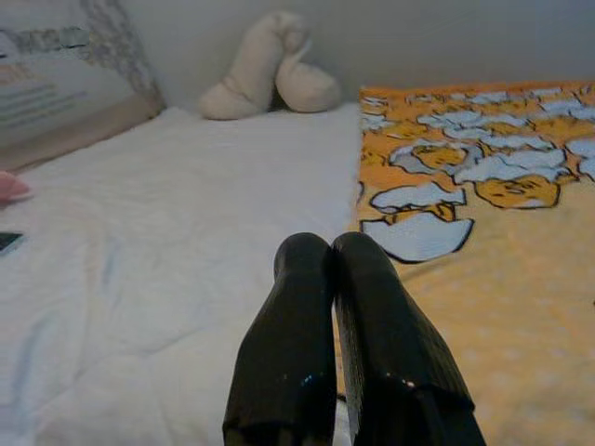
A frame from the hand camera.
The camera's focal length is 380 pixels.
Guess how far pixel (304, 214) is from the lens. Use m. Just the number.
0.583
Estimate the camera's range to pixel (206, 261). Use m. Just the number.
0.489
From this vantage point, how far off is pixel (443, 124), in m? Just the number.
0.897
